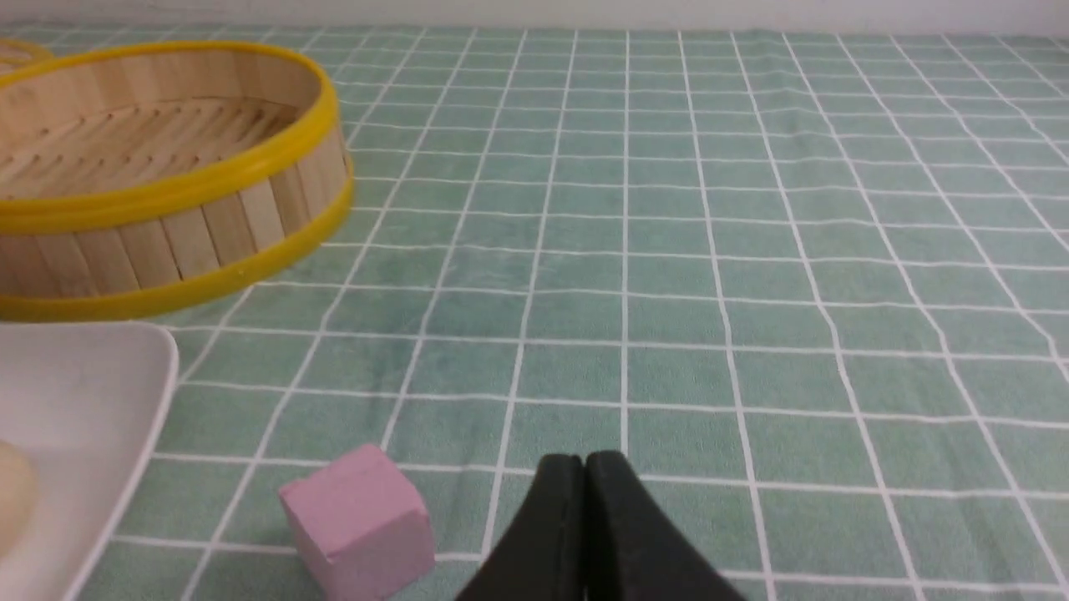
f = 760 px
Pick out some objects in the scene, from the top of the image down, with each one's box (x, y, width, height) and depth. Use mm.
- round wooden basket: [0, 38, 53, 38], 655 mm
- round wooden basket: [0, 42, 352, 279], 449 mm
- white plastic tray: [0, 322, 178, 279], 322 mm
- beige round object: [0, 441, 38, 117], 262 mm
- pink cube: [279, 445, 156, 156], 237 mm

